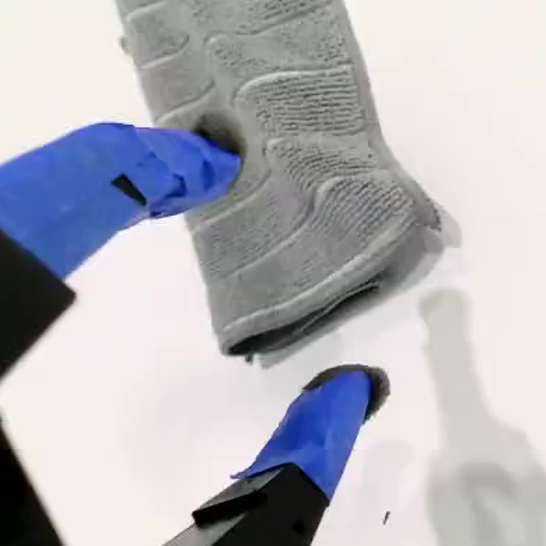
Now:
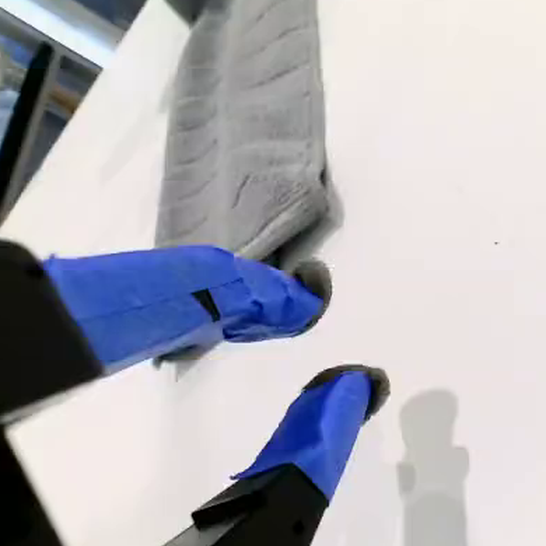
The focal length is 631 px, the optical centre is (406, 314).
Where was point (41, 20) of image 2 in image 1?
out of view
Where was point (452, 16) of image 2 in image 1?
out of view
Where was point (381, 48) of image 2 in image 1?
out of view
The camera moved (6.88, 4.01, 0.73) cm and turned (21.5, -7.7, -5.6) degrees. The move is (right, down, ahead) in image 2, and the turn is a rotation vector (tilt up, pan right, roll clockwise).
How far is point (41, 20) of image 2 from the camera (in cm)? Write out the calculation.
Match in image 1: out of view, so can't triangulate
Depth ≈ 233.8 cm
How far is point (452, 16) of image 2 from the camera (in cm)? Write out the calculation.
Match in image 1: out of view, so can't triangulate
Depth ≈ 23.7 cm
